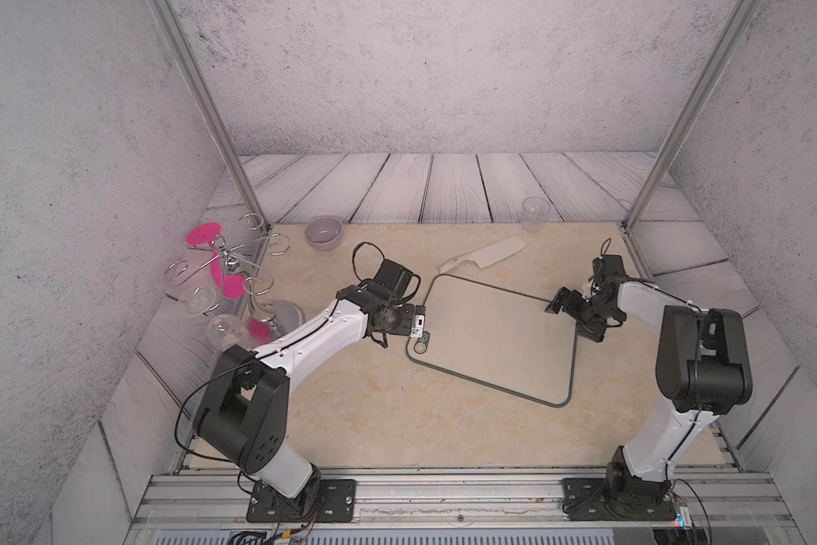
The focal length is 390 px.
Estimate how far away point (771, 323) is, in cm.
76.6
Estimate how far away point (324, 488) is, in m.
0.755
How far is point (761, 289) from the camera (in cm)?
79.1
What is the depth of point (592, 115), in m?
0.997
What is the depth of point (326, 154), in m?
1.087
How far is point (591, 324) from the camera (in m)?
0.868
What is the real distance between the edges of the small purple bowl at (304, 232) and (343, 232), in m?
0.114
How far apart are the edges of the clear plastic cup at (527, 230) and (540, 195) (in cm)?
11.4
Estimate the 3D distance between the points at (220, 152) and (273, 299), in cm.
41.7
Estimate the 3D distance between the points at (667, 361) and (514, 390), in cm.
40.8
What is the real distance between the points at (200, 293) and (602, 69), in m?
0.992
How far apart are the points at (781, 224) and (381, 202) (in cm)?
94.4
